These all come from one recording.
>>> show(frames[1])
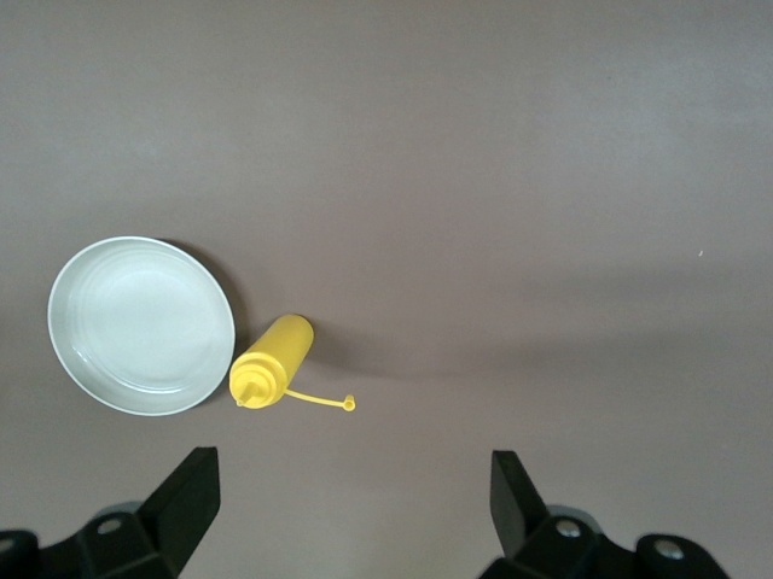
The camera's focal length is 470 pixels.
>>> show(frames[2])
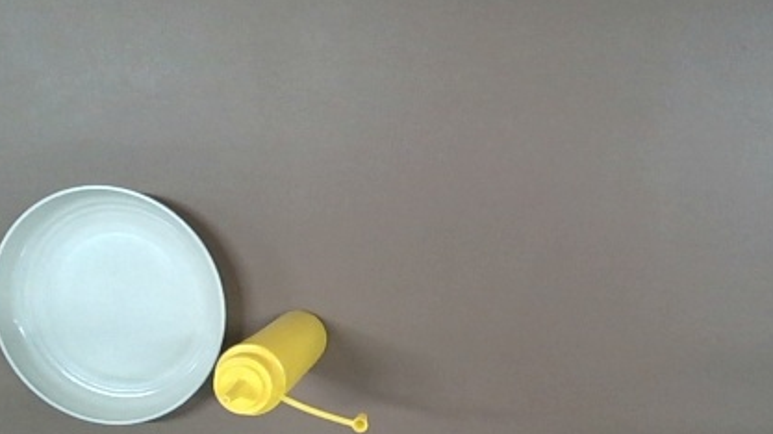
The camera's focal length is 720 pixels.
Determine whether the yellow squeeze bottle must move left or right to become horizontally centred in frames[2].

right

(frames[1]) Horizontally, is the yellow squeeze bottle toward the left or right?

left

